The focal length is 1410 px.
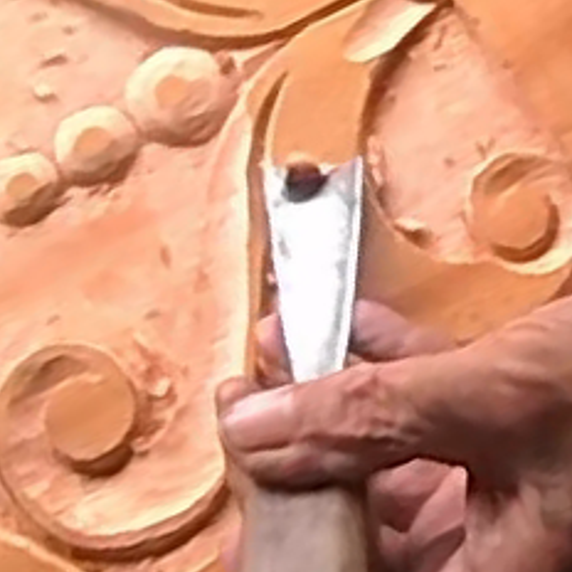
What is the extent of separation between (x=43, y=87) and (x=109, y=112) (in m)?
0.021

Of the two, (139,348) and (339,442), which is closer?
(339,442)

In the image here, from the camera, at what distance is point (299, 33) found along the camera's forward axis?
0.417m

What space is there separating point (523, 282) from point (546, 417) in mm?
93

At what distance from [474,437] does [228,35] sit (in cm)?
16.4

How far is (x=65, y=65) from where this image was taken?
16.65 inches

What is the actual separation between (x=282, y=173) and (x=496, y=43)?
0.074m

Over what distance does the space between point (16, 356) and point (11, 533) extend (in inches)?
1.91

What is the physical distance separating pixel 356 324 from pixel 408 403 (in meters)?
0.058

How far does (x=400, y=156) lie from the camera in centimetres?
40.7

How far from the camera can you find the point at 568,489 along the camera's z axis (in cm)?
30.4

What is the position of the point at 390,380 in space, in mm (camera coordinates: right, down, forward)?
(23, 21, 314)

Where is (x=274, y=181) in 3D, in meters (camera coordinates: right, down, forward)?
(-0.003, -0.030, 0.403)

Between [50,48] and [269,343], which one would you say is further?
[50,48]

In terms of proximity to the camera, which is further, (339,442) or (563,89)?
(563,89)

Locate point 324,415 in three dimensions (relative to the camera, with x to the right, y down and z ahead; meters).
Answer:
(0.009, 0.029, 0.317)

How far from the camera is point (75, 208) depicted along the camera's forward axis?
0.412 metres

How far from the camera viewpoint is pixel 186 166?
1.355 feet

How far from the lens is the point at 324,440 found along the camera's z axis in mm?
316

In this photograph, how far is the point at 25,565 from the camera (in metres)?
0.384

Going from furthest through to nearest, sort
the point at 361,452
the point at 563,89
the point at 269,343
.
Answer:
the point at 563,89 > the point at 269,343 > the point at 361,452

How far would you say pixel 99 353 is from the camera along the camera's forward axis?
1.311ft

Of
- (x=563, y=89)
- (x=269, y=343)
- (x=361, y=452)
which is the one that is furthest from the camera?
(x=563, y=89)
